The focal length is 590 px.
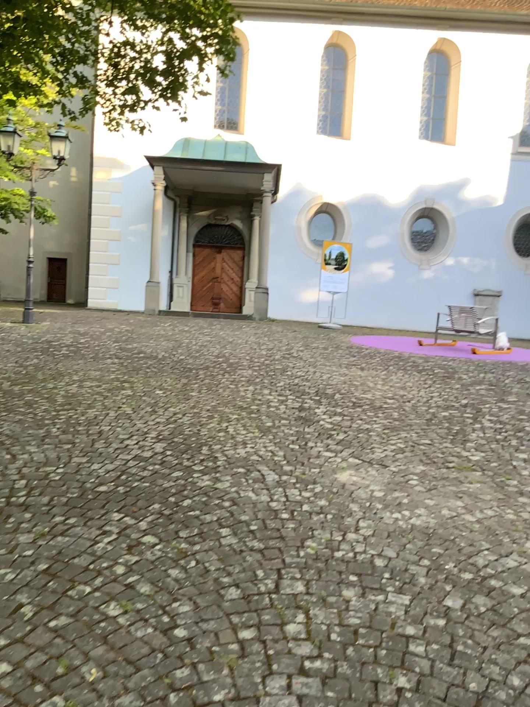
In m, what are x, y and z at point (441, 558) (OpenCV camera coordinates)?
(0.85, 1.01, 2.79)

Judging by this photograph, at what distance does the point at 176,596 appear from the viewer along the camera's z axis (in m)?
2.33

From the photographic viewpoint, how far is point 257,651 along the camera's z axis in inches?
79.4

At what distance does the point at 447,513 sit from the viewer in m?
3.35

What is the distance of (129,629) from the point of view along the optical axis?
210cm

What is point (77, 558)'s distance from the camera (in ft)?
8.53

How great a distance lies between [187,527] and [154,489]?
565mm

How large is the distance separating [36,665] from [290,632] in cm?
87

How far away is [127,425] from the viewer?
15.6 ft

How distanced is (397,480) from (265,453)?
990 mm

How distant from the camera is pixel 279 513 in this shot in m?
3.22

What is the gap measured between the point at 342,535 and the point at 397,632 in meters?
0.83

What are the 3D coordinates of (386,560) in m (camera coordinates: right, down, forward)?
(0.57, 1.00, 2.74)

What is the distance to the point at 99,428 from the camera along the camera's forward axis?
182 inches

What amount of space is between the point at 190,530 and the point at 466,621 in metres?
1.35

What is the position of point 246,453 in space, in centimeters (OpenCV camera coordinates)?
(-13, 79, 430)

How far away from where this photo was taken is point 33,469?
3.66 m
